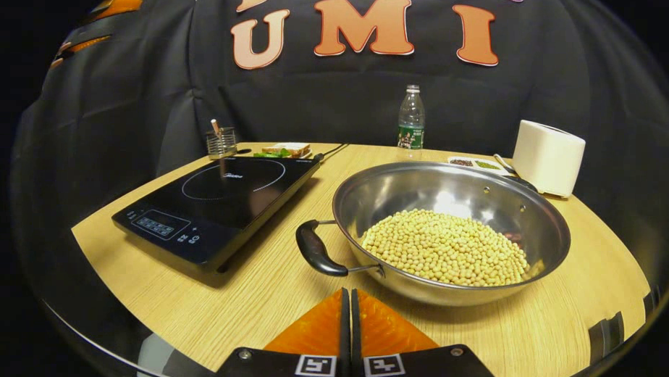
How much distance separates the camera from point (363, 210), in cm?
28.7 centimeters
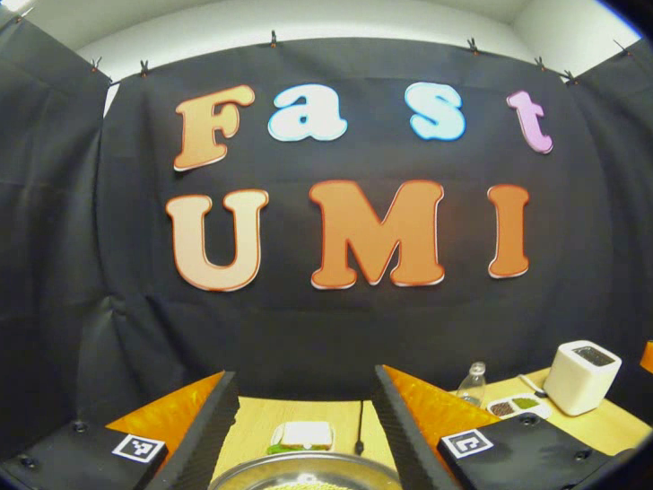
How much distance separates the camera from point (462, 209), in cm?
66.5 centimeters
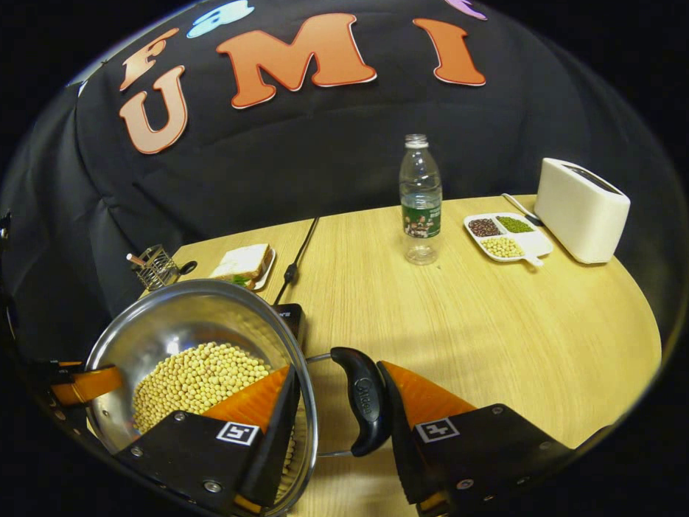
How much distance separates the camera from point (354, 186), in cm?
60.4 centimeters
